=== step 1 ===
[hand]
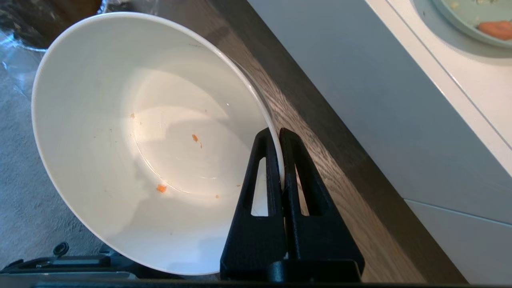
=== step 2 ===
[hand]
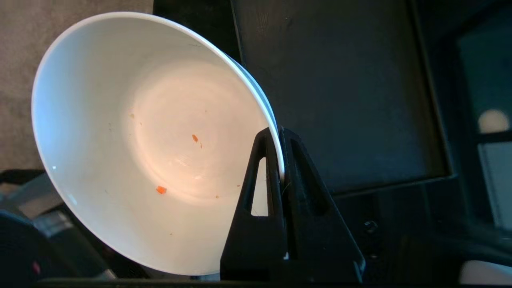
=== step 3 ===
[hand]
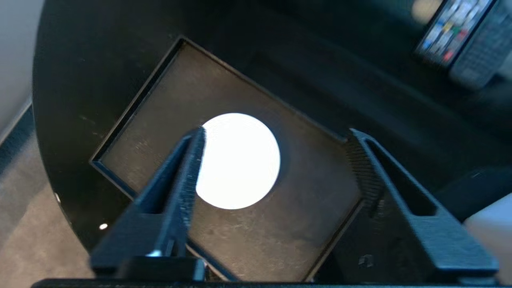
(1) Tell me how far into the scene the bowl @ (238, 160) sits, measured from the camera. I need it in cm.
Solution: 35.7
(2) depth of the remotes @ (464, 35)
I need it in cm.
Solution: 34.4
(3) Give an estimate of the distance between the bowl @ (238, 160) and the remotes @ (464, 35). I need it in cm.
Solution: 34.7
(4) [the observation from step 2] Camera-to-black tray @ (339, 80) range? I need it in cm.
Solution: 36.3
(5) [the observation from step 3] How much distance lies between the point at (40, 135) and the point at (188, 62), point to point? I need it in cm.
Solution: 28.7
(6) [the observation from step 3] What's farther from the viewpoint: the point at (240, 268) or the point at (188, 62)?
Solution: point at (188, 62)
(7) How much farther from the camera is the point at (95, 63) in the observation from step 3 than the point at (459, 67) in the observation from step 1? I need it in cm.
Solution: 17.9
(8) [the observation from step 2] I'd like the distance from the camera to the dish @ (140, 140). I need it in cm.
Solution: 18.0
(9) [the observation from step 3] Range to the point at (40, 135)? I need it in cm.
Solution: 44.0
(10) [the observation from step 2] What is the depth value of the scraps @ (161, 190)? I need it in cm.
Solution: 18.4
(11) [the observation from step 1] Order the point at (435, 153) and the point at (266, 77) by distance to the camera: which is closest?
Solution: point at (435, 153)
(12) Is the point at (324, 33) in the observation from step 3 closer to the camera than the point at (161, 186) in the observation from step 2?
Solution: No
